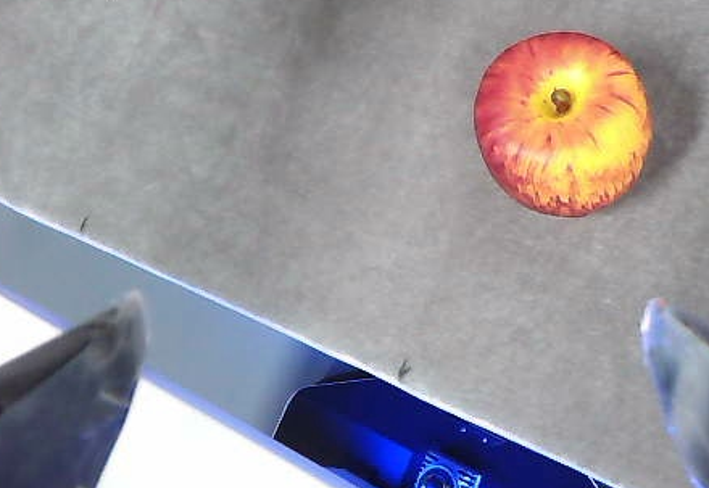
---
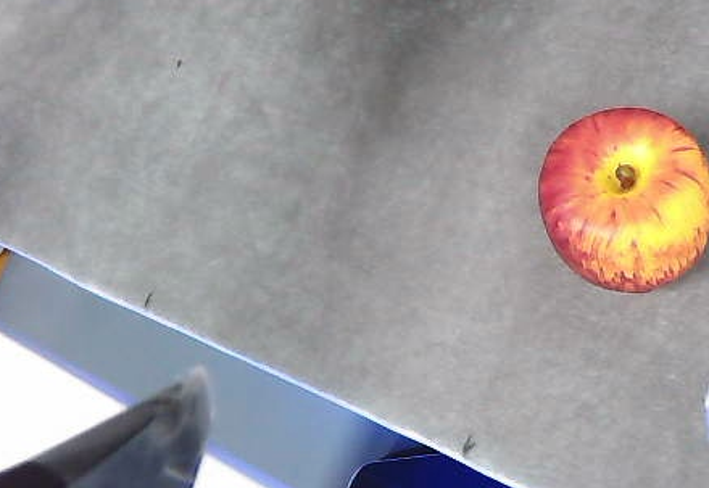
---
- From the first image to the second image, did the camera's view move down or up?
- Up.
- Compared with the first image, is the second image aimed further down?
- No.
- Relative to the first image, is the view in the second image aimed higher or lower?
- Higher.
